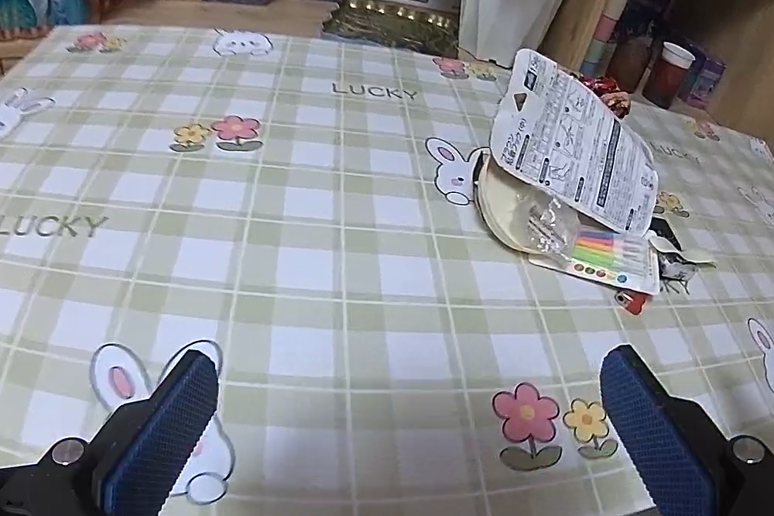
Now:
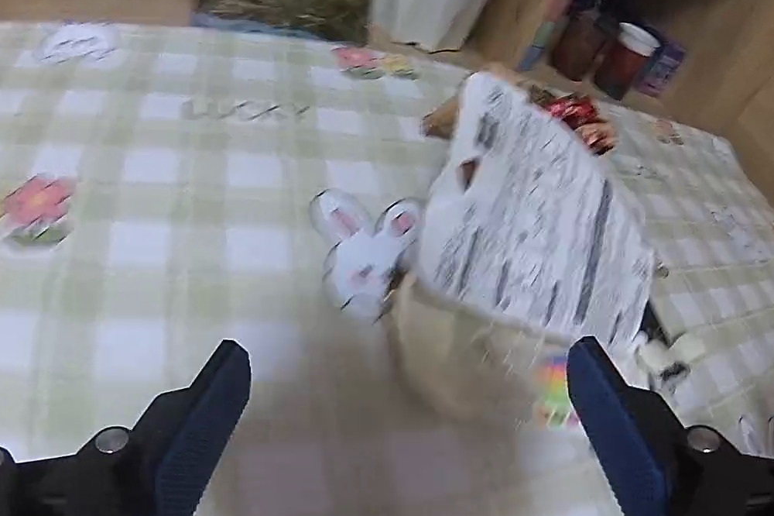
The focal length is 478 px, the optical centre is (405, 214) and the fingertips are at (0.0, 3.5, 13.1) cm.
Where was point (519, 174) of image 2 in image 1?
[553, 107]
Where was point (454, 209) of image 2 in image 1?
[511, 120]
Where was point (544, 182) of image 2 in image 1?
[571, 115]
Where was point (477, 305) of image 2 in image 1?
[528, 179]
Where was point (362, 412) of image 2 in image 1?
[457, 247]
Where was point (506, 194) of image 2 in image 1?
[545, 117]
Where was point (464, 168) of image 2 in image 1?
[516, 97]
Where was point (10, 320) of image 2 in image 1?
[223, 186]
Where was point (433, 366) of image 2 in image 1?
[503, 217]
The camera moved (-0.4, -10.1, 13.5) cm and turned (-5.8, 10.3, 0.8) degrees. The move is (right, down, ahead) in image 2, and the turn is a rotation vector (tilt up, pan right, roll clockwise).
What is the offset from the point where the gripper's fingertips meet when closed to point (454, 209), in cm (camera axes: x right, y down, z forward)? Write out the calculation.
Match in image 1: (511, 120)
Lens distortion: small
Without the rotation = (511, 120) rotated by (5.8, -10.3, -0.8) degrees = (423, 70)
Disparity in y = 70 − 209 = -139 px
Pixels from centre = 70 − 214 = -144 px
Depth = (focal length × move down − pixels from centre × move ahead) ÷ disparity = (478 × (-10.1) − (-144) × 13.5) ÷ (-139) = (-4827.8 − (-1944)) ÷ (-139) = -2883.8 ÷ (-139) = 20.7 cm
Right of the camera = (x − centre x) × depth ÷ focal length = (454 − 405) × 20.7 ÷ 478 = 2.1 cm
Down from the camera = (y − centre y) × depth ÷ focal length = (209 − 214) × 20.7 ÷ 478 = -0.2 cm
From the fingertips = (right, down, depth) − fingertips = (2.1, -0.2, 20.7) − (0.0, 3.5, 13.1) = (2.1, -3.7, 7.6) cm
Is that point where the fingertips would close? no
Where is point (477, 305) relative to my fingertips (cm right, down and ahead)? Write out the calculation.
Match in image 1: (528, 179)
Lens distortion: small
Without the rotation = (528, 179) rotated by (5.8, -10.3, -0.8) degrees = (440, 130)
Disparity in y = 130 − 305 = -175 px
Pixels from centre = 130 − 214 = -84 px
Depth = (focal length × move down − pixels from centre × move ahead) ÷ disparity = (478 × (-10.1) − (-84) × 13.5) ÷ (-175) = (-4827.8 − (-1134)) ÷ (-175) = -3693.8 ÷ (-175) = 21.1 cm
Right of the camera = (x − centre x) × depth ÷ focal length = (477 − 405) × 21.1 ÷ 478 = 3.2 cm
Down from the camera = (y − centre y) × depth ÷ focal length = (305 − 214) × 21.1 ÷ 478 = 4.0 cm
From the fingertips = (right, down, depth) − fingertips = (3.2, 4.0, 21.1) − (0.0, 3.5, 13.1) = (3.2, 0.5, 8.0) cm
Is that point where the fingertips would close? no
